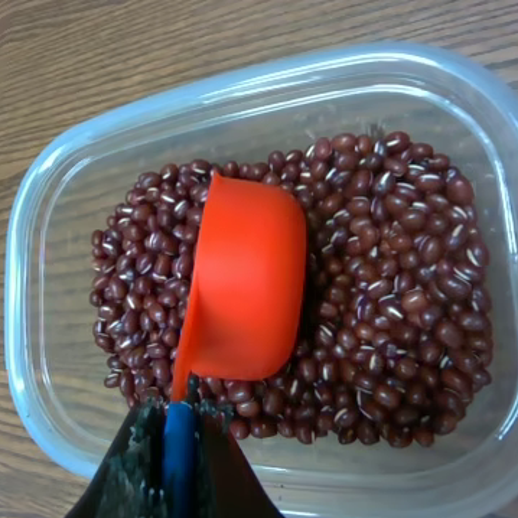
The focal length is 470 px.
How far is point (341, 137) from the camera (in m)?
0.143
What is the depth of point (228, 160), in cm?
16.0
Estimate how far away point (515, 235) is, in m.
0.102
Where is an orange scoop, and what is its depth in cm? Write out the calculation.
Location: (248, 266)
Opposite edges: (229, 379), (266, 184)
Size in pixels = √((266 − 229)² + (379 − 184)²) = 198 px
True size ≈ 5.6 cm
Depth = focal length × true size / size in pixels = 470 × 5.6 / 198 = 13.3 cm
